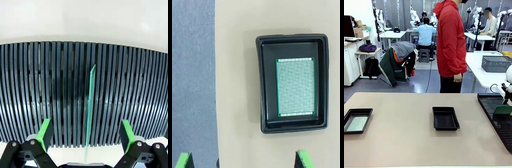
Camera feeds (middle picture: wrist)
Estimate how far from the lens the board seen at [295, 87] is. 0.382 m
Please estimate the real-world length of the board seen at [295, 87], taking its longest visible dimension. 0.119 m
